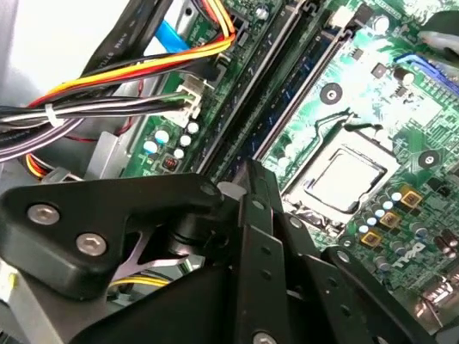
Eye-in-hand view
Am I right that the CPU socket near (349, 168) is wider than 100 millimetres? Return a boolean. False
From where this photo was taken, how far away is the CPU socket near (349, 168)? 201 millimetres.
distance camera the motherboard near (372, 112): 187 millimetres.
